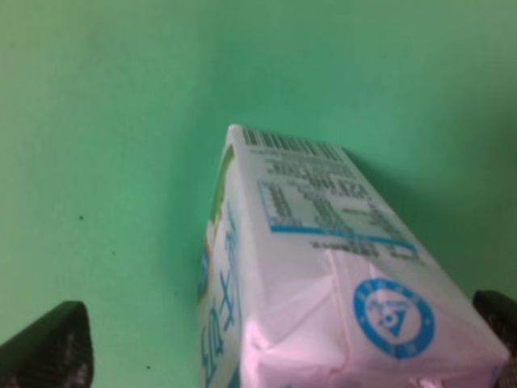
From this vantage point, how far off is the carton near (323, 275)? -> 8.5 cm.
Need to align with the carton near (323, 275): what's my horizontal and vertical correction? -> Right by 0.8 cm and up by 2.8 cm.
